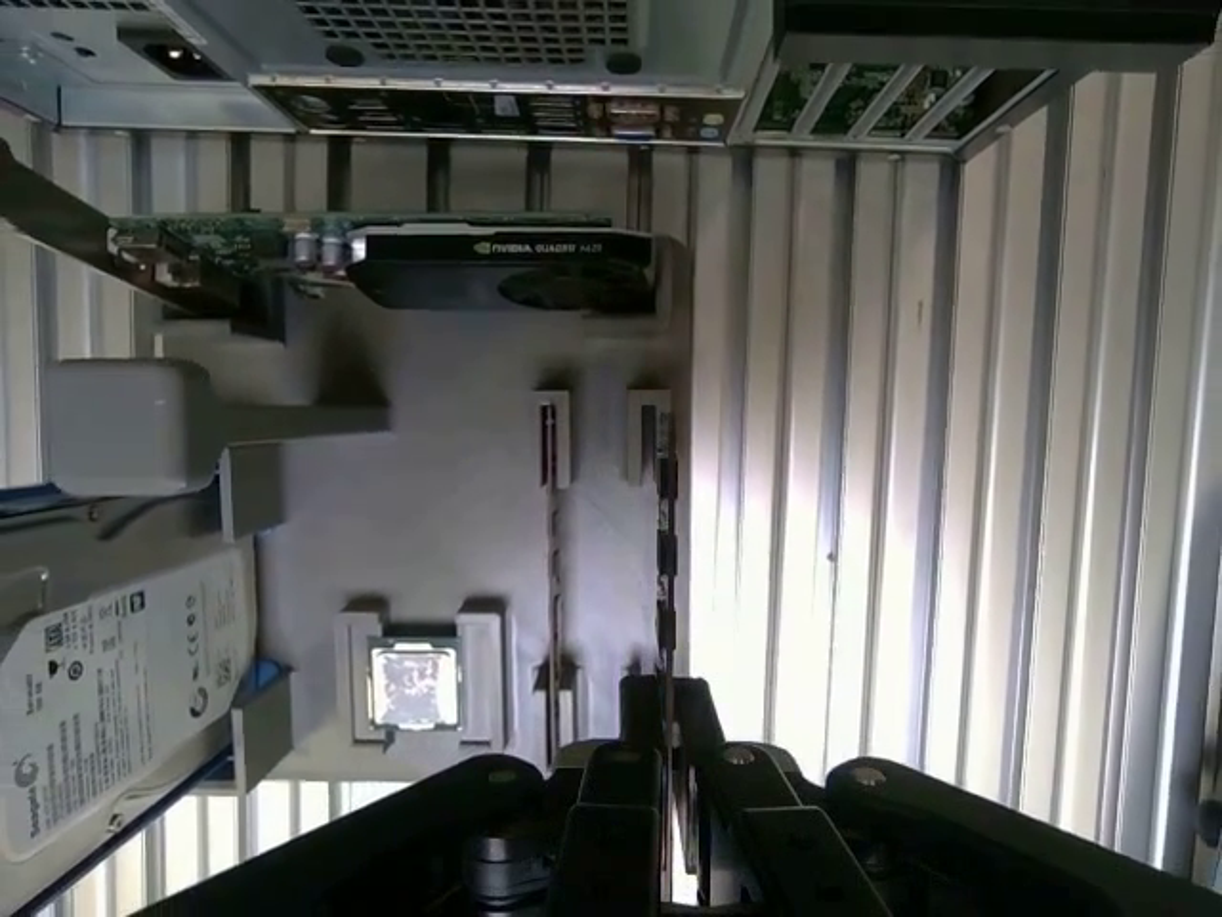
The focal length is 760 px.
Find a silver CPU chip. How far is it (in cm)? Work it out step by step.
Position in the image: (413, 673)
Edge pixels: (414, 640), (414, 730)
Size in pixels = 730 − 640 = 90 px
True size ≈ 3.5 cm
Depth = focal length × true size / size in pixels = 760 × 3.5 / 90 = 29.6 cm
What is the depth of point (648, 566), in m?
0.29
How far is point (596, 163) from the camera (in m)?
0.28
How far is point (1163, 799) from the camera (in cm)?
30.6
